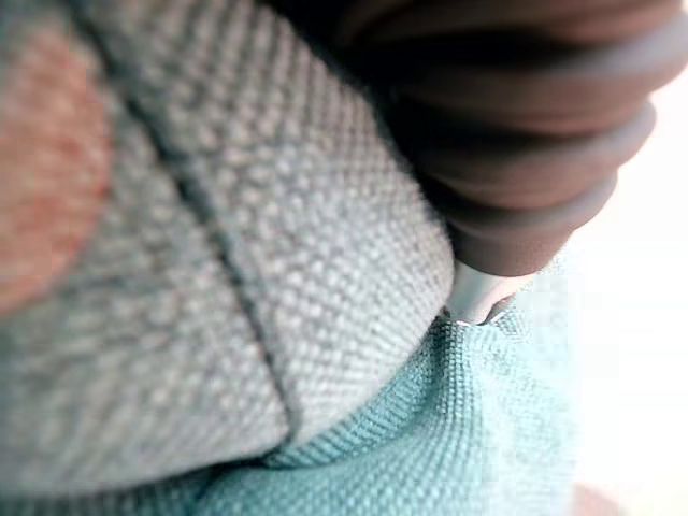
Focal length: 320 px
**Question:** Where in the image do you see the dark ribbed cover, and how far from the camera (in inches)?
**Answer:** (517, 140), 2.0 inches

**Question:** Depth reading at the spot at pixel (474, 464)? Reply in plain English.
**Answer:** The estimated depth of the spot at pixel (474, 464) from the camera is 3.0 inches.

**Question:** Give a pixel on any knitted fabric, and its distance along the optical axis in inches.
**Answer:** (214, 323), 2.1 inches

